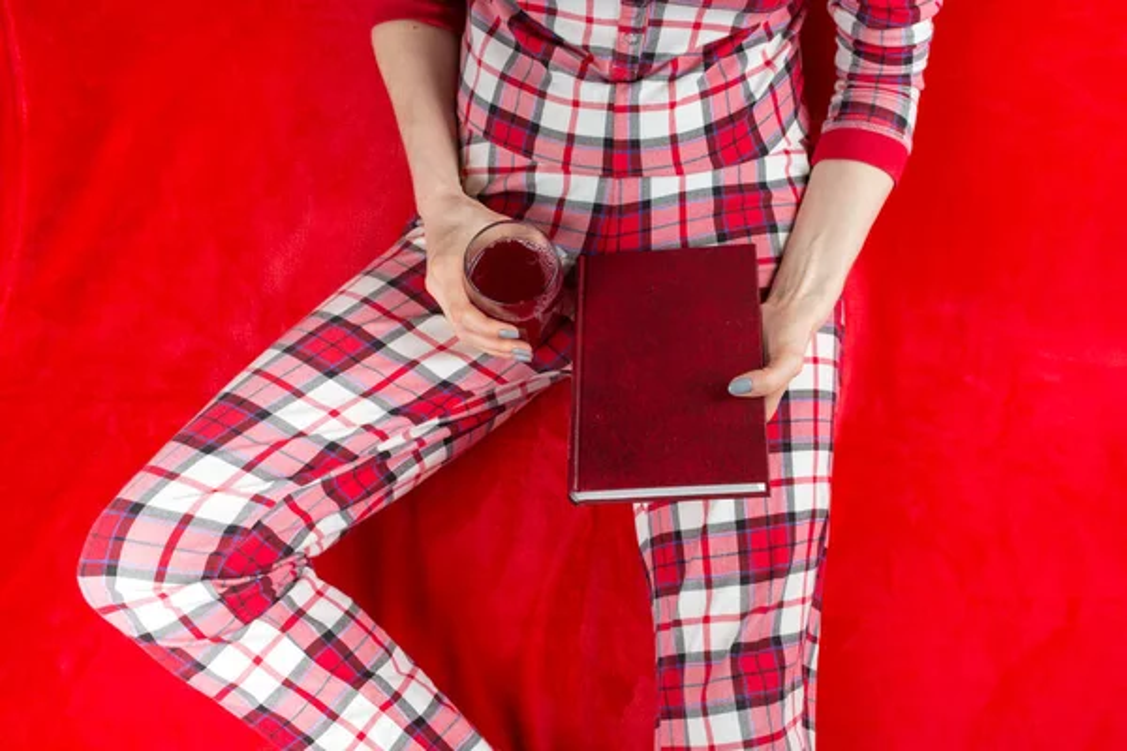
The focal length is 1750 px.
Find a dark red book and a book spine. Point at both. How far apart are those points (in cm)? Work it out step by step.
Dark red book: pixel (665, 376), depth ≈ 141.4 cm
Book spine: pixel (577, 376), depth ≈ 142.7 cm
Difference in the image plane ≈ 7.1 cm
Depth difference = 142.7 - 141.4 = 1.3 cm
Distance = √(difference in the image plane² + depth difference²) = √(7.1² + 1.3²) = 7.2 cm
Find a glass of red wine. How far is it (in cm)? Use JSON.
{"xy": [515, 278], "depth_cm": 139.9}
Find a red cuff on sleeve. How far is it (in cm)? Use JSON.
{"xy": [863, 149], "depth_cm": 150.5}
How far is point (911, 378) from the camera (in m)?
1.697
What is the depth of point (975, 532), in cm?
163.9
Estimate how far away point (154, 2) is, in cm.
194.2
